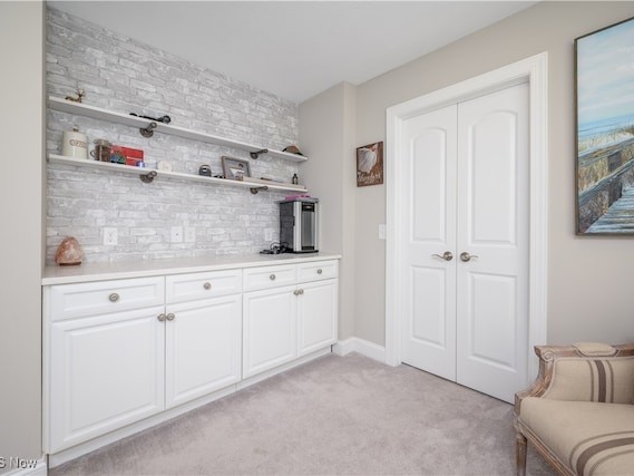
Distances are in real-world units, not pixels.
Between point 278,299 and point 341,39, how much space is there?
193cm

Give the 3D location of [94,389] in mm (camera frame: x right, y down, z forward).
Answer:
(-1104, 754, 1585)

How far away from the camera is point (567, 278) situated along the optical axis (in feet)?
5.54

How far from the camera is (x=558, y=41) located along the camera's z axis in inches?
66.7

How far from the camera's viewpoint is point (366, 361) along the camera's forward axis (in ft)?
8.68

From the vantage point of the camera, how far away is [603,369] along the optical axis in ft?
3.99

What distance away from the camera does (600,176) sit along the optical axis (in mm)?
1539

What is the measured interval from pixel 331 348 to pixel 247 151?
1964 mm

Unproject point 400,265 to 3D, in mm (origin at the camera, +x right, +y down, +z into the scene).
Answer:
(707, 235, 2559)

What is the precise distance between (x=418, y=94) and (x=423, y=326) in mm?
1849

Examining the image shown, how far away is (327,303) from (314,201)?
949 mm

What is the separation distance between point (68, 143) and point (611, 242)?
10.1 feet

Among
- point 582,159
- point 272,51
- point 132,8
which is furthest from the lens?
point 272,51

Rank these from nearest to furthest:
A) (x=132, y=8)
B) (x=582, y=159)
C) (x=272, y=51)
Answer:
(x=582, y=159), (x=132, y=8), (x=272, y=51)

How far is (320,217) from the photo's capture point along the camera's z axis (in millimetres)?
3011

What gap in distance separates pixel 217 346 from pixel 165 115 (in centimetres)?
172

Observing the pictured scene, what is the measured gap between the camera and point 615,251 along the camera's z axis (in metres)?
1.52

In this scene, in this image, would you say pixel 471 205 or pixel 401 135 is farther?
pixel 401 135

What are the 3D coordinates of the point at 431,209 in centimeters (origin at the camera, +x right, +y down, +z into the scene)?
(91, -23, 239)

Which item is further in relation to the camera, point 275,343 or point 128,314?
point 275,343

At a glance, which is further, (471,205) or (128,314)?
(471,205)

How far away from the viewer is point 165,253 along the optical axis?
2.37m

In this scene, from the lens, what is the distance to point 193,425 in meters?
1.82
